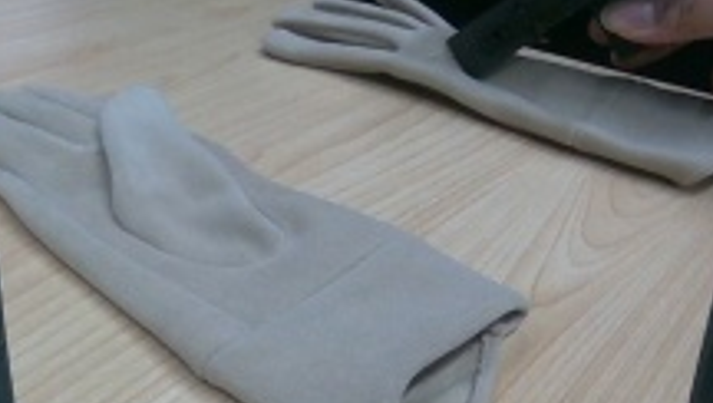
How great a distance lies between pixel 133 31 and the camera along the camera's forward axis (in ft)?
1.420

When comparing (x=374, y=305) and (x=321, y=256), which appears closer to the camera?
(x=374, y=305)

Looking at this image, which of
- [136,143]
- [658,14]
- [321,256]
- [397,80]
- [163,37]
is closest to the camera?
[321,256]

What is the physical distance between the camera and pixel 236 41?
42.9 centimetres

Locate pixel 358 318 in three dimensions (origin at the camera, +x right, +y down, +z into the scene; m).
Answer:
(0.000, 0.033, 0.202)

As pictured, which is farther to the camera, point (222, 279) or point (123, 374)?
point (222, 279)

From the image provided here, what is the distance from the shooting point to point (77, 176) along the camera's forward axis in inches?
9.76

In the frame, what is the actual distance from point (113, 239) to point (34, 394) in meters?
0.072

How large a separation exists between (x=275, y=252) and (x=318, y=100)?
0.467 ft

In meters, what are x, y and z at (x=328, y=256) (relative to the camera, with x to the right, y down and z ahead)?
(-0.009, 0.018, 0.228)

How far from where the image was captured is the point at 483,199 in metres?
0.284

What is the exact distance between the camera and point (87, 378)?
17.8 centimetres

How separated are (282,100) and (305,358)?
0.186 m

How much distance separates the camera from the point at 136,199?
24.1cm

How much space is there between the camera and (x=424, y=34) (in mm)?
394

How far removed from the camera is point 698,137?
317mm

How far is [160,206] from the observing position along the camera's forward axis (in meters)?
0.242

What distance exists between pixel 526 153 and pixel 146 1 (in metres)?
0.301

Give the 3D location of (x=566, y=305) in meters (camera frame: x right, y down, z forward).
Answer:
(0.065, 0.033, 0.229)

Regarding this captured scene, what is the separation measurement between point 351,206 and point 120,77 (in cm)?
16.7

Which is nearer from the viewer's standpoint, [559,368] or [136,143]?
[559,368]

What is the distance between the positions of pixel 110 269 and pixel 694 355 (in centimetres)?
17.5

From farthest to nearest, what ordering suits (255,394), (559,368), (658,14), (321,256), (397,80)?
(397,80) > (658,14) > (321,256) > (559,368) > (255,394)
